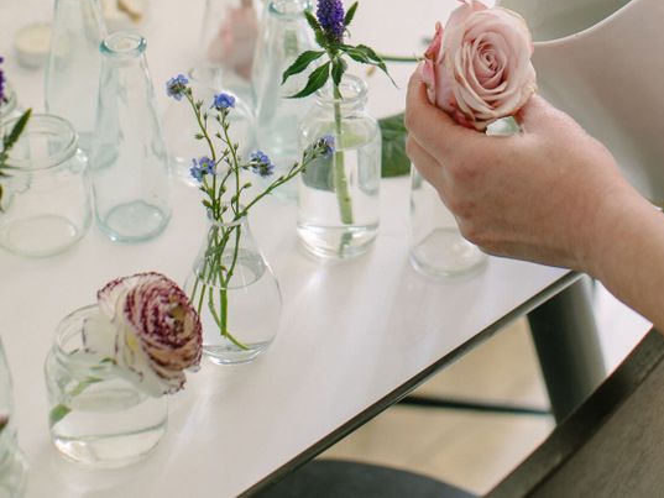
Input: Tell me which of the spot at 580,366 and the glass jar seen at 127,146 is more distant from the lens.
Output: the spot at 580,366
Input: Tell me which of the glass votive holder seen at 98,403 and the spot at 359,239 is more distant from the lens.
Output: the spot at 359,239
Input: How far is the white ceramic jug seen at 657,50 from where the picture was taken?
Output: around 1.21 metres
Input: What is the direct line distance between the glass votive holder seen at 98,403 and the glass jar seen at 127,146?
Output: around 0.22 metres
